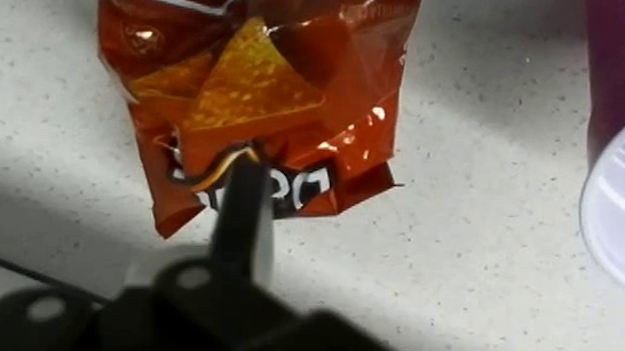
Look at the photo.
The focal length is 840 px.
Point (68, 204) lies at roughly 0.418 metres from the camera.
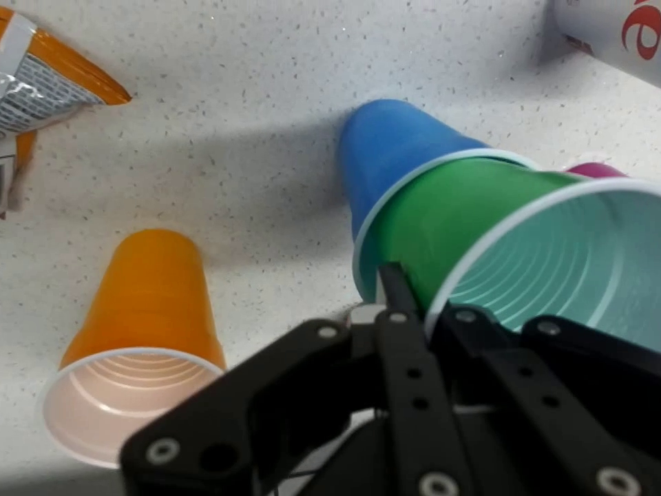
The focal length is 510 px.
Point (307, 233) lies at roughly 0.338 metres from the camera.
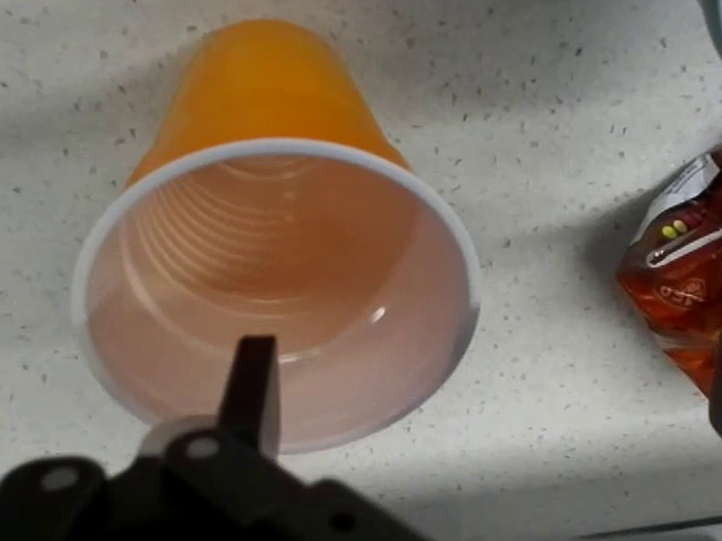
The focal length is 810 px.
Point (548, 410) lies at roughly 0.378 metres from the camera.
